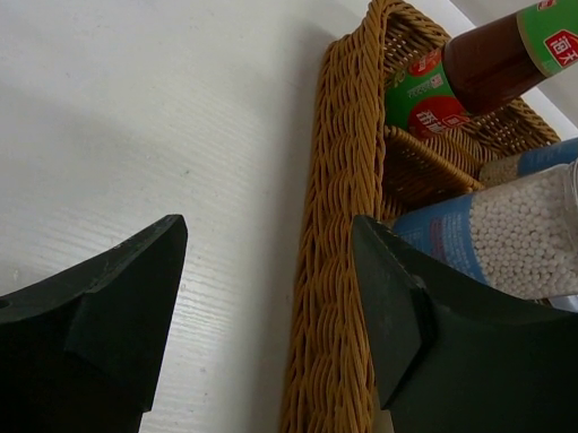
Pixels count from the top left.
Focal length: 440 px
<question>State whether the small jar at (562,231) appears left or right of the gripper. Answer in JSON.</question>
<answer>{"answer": "right"}</answer>
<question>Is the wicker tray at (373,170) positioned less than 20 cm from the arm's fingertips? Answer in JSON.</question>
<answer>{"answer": true}</answer>
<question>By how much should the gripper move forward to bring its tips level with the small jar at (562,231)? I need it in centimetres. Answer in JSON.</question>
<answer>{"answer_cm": 1.6}</answer>
